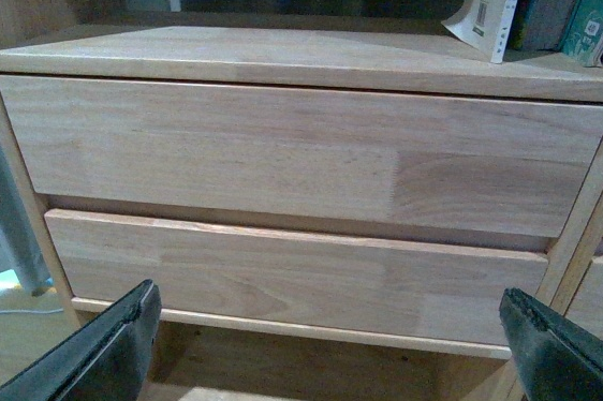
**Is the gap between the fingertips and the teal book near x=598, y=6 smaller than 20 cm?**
no

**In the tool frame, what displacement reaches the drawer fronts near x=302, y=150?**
right: 0.2 cm, down: 8.2 cm and forward: 29.5 cm

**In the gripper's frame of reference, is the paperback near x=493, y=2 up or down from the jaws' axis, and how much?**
up: 4.0 cm

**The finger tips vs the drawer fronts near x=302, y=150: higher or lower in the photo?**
lower

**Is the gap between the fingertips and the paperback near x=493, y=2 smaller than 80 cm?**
yes

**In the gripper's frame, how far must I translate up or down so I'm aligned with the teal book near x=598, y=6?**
up: 3.8 cm

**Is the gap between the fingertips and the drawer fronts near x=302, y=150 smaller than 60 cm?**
yes

